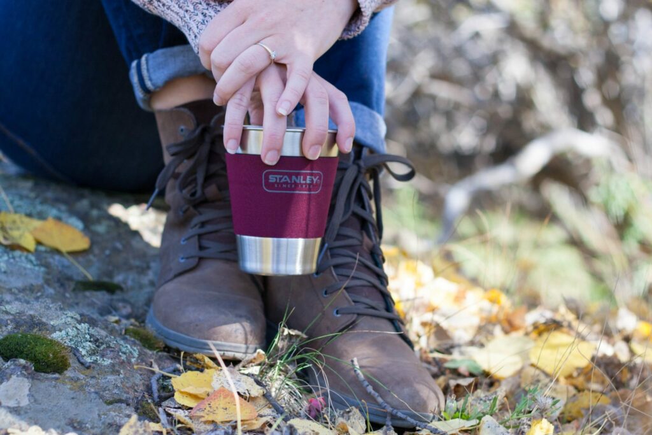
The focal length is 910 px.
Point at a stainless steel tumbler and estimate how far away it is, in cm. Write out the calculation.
Pixel: (279, 202)
Opposite edges: (276, 274), (289, 128)
Apparent size = sqrt((289 - 276)^2 + (274 - 128)^2) = 147 px
Real size: about 11.3 cm
Distance from the camera = focal length * real size / apparent size = 910 * 11.3 / 147 = 70.0 cm
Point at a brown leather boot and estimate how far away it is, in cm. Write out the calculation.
Pixel: (355, 306)
Opposite edges: (342, 157), (373, 421)
Apparent size = sqrt((373 - 342)^2 + (421 - 157)^2) = 266 px
Real size: about 22.7 cm
Distance from the camera = focal length * real size / apparent size = 910 * 22.7 / 266 = 77.7 cm
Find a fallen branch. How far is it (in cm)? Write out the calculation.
Pixel: (522, 169)
Opposite edges: (444, 206), (603, 136)
Apparent size = sqrt((603 - 444)^2 + (206 - 136)^2) = 174 px
Real size: about 37.3 cm
Distance from the camera = focal length * real size / apparent size = 910 * 37.3 / 174 = 195.1 cm
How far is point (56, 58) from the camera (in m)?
0.938
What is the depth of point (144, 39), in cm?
84.5
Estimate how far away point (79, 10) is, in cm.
91.1
